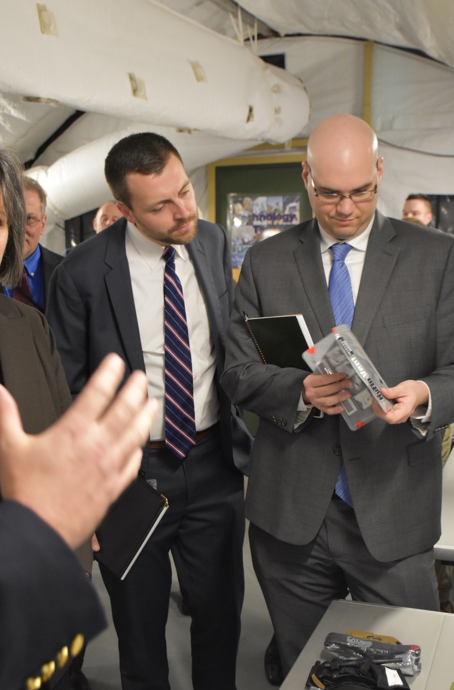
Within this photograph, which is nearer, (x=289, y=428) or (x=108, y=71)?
(x=289, y=428)

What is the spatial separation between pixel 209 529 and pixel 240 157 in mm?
4691

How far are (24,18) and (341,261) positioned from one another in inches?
63.0

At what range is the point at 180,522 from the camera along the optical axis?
241 cm

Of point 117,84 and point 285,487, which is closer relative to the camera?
point 285,487

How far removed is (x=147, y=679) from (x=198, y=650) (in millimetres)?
230

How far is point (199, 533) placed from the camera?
7.99 feet

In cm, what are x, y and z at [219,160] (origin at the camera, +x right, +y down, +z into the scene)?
(-7, -171, 645)

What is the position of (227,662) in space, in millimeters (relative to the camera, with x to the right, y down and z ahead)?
(1, 1173, 2490)

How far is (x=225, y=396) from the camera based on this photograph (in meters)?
2.49

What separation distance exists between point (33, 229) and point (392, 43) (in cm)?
328

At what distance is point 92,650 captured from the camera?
3.32 metres

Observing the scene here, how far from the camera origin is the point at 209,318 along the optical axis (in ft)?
8.14

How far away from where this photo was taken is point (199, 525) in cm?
242

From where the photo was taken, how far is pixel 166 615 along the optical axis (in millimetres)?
2447

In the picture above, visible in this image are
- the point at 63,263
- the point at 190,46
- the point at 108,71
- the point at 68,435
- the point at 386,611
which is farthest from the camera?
the point at 190,46

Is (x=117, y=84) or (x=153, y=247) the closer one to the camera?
(x=153, y=247)

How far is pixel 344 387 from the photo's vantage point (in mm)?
1782

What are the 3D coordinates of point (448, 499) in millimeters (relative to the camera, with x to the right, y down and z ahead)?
(868, 608, 2689)

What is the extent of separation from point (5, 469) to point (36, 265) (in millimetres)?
2875

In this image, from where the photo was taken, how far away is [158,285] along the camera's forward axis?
8.04ft

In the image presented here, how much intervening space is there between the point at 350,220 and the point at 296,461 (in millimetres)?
723

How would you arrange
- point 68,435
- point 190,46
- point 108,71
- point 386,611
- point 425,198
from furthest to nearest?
point 425,198
point 190,46
point 108,71
point 386,611
point 68,435
